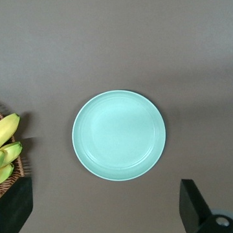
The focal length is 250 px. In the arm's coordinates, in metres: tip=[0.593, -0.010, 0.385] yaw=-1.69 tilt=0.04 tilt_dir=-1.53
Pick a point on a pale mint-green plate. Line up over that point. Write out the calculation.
Pale mint-green plate: at (119, 134)
Where the gripper would land: (111, 112)
Gap right in the image ≈ 0.017 m
Gap up in the image ≈ -0.050 m
Image right, in the arm's axes = (cos(yaw), sin(yaw)) = (cos(-1.69), sin(-1.69)) = (-0.119, -0.993)
Image up, in the arm's axes = (-sin(yaw), cos(yaw)) = (0.993, -0.119)
Move = gap right × image right + gap up × image up = 0.017 × (-0.119, -0.993) + (-0.050) × (0.993, -0.119) = (-0.052, -0.011) m
New position = tip + move = (0.593, -0.010) + (-0.052, -0.011) = (0.541, -0.021) m
Distance to move = √((-0.052)² + (-0.011)²) = 0.053 m
Lined up before moving (within 0.02 m)? 0.053 ≥ 0.02, so no
